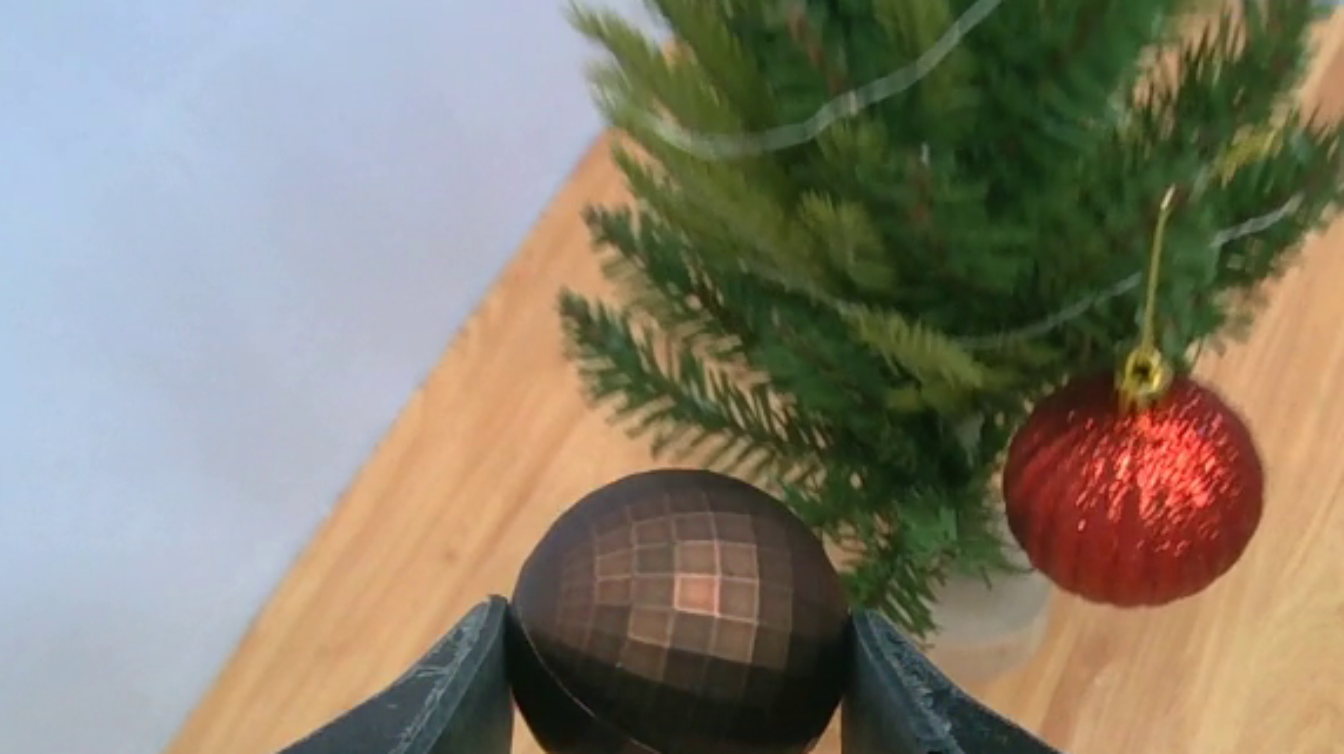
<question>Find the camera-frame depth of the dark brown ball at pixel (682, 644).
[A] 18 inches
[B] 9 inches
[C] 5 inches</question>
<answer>C</answer>
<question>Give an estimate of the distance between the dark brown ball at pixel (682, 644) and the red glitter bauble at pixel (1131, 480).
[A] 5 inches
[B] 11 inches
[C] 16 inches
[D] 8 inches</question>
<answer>A</answer>
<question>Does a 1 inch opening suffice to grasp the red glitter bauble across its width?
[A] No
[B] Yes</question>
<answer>A</answer>
